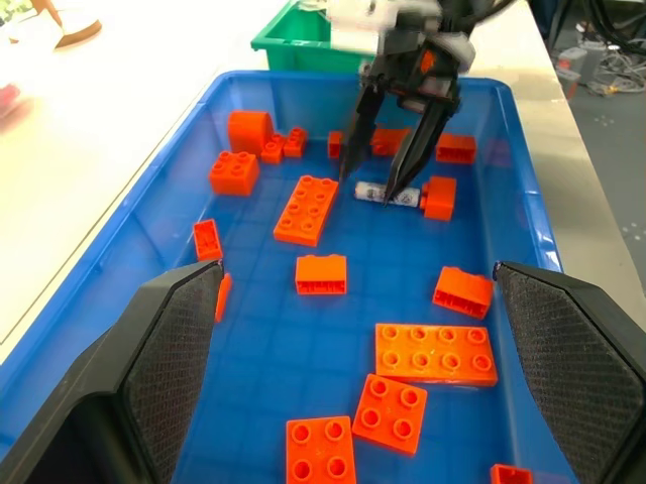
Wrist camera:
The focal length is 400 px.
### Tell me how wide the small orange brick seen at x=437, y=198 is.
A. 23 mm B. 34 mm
A. 23 mm

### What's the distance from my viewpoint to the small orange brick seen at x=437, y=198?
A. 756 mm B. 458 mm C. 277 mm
C. 277 mm

